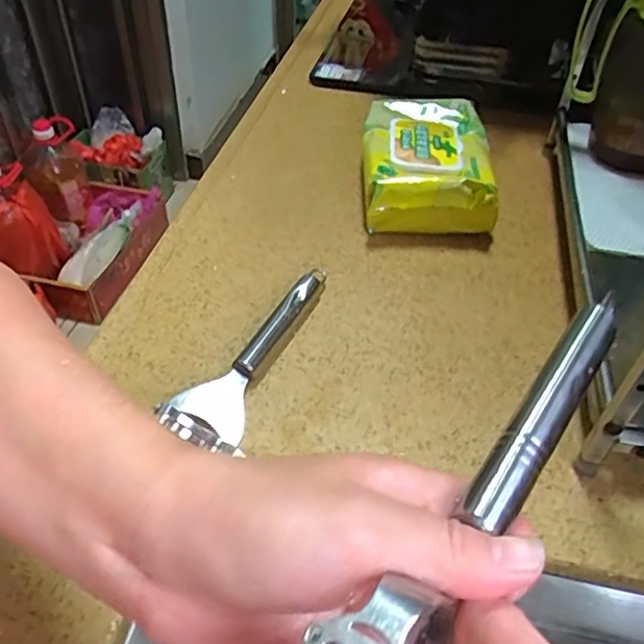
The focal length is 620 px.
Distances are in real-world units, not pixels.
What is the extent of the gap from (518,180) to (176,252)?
1.124 feet

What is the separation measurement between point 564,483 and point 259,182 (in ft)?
1.260

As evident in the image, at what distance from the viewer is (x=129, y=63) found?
1.824m

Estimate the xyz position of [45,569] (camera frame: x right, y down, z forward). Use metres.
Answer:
(-0.142, 0.127, 0.317)

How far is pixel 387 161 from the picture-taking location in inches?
20.70

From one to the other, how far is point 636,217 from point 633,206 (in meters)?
0.016

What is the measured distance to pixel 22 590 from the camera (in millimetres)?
309

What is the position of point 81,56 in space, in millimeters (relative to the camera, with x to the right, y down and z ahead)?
(-735, -812, 1891)

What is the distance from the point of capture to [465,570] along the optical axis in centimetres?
15.8

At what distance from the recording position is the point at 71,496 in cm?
17.9

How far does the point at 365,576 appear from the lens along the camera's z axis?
152mm

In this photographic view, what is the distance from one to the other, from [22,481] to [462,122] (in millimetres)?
516

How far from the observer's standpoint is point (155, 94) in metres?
1.853

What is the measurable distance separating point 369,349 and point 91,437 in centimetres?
27.0

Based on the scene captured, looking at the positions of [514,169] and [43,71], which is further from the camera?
[43,71]

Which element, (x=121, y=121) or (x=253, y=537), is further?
(x=121, y=121)

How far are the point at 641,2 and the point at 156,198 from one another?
4.592 ft

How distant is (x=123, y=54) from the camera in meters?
1.823

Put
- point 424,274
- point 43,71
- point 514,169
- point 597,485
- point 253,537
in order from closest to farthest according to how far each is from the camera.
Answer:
1. point 253,537
2. point 597,485
3. point 424,274
4. point 514,169
5. point 43,71

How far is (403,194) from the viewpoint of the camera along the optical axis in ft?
1.643

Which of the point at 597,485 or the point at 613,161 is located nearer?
the point at 597,485

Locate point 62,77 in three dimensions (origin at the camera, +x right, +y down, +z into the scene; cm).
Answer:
(-76.1, -71.5, 180.8)

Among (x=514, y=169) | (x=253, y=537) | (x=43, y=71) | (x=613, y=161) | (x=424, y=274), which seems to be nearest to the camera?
(x=253, y=537)
